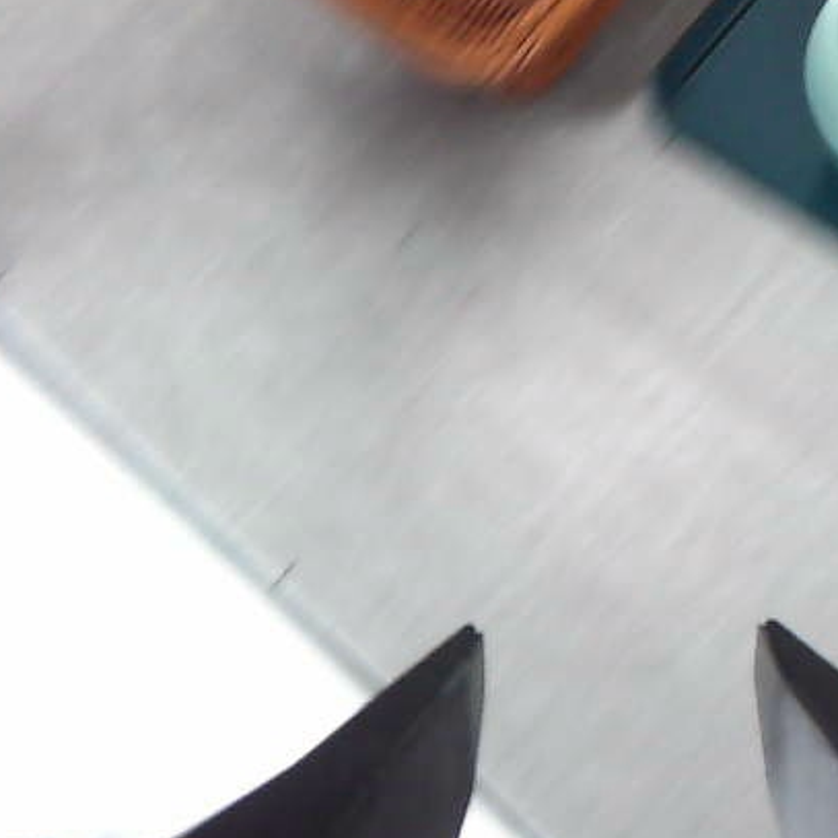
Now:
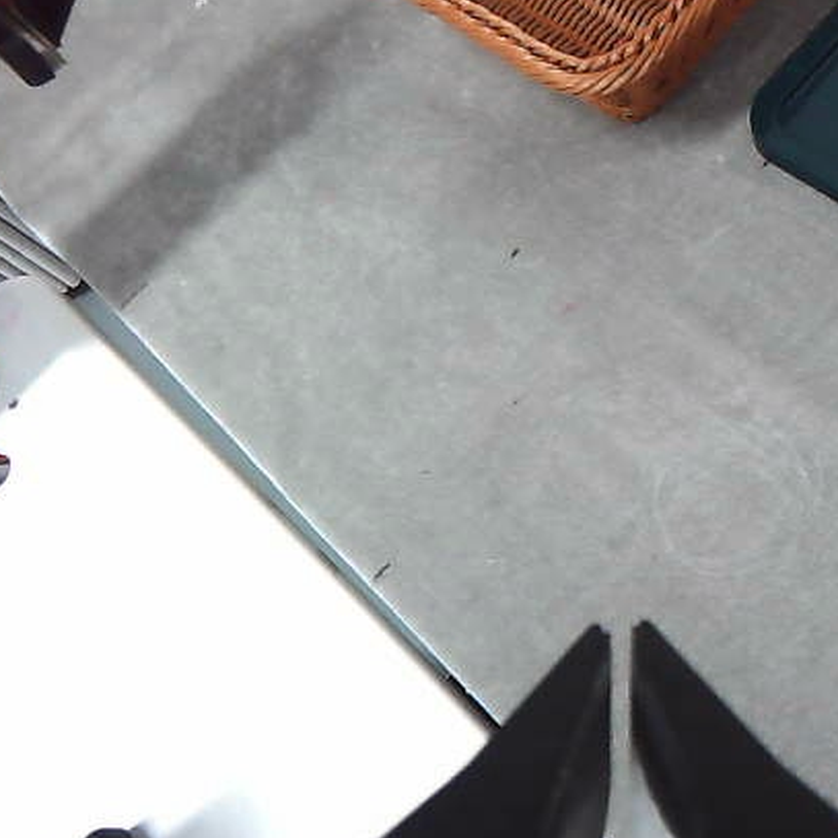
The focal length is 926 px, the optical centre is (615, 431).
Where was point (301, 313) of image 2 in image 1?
[181, 301]
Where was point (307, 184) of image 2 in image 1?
[179, 159]
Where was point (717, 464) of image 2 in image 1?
[628, 458]
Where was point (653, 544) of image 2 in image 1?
[565, 543]
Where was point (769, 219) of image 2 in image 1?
[674, 202]
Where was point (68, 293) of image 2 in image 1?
out of view
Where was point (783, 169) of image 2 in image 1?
[684, 151]
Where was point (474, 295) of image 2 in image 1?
[369, 281]
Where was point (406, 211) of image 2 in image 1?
[292, 189]
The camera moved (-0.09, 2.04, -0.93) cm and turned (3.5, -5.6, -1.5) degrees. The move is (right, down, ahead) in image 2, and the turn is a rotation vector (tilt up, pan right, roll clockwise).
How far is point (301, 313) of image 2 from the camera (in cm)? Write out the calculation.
Match in image 1: (181, 301)
Lens distortion: small
Corrected for the turn = (181, 301) rotated by (-3.5, 5.6, 1.5) degrees = (292, 353)
Disparity in y = 353 - 313 = 40 px
Pixels from centre = 353 - 431 = -78 px
Depth = (focal length * move down - pixels from centre * move ahead) / disparity = (926 * 2.04 - (-78) * (-0.93)) / 40 = (1889.04 - 72.54) / 40 = 1816.5 / 40 = 45.4 cm
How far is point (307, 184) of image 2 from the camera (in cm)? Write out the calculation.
Match in image 1: (179, 159)
Lens distortion: small
Corrected for the turn = (179, 159) rotated by (-3.5, 5.6, 1.5) degrees = (297, 219)
Disparity in y = 219 - 184 = 35 px
Pixels from centre = 219 - 431 = -212 px
Depth = (focal length * move down - pixels from centre * move ahead) / disparity = (926 * 2.04 - (-212) * (-0.93)) / 35 = (1889.04 - 197.16) / 35 = 1691.88 / 35 = 48.3 cm
